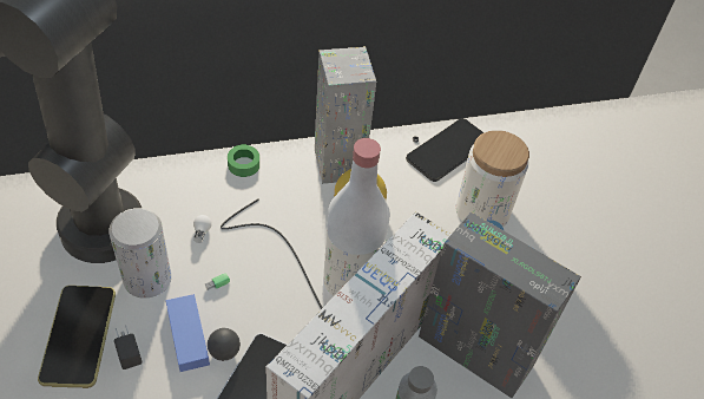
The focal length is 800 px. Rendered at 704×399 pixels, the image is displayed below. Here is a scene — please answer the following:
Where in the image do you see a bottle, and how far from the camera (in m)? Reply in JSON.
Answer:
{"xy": [415, 398], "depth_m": 0.949}

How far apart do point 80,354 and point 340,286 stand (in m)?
0.34

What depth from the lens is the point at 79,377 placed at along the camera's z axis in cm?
100.8

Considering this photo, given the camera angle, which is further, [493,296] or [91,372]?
[91,372]

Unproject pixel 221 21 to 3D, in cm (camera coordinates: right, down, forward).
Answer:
(-24.1, -32.7, 149.4)

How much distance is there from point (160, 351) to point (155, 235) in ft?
0.51

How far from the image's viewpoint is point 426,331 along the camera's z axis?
1.07 m

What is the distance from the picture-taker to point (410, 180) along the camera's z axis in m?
1.27

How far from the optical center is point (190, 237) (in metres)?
1.17

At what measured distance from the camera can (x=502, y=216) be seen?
118.6 cm

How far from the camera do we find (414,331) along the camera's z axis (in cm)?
108.0

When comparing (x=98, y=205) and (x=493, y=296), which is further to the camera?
(x=98, y=205)

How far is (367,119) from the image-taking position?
3.800 ft

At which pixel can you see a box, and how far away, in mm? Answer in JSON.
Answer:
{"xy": [494, 302], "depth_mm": 931}

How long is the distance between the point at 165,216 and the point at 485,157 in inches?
18.67

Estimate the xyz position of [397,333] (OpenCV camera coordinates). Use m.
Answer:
(0.058, 0.169, 1.005)

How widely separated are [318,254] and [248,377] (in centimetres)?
22.2

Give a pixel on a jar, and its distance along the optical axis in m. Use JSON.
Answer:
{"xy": [493, 176], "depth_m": 1.118}

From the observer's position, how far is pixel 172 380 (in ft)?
3.35

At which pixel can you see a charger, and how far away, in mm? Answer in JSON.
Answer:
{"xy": [127, 350], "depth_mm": 1017}
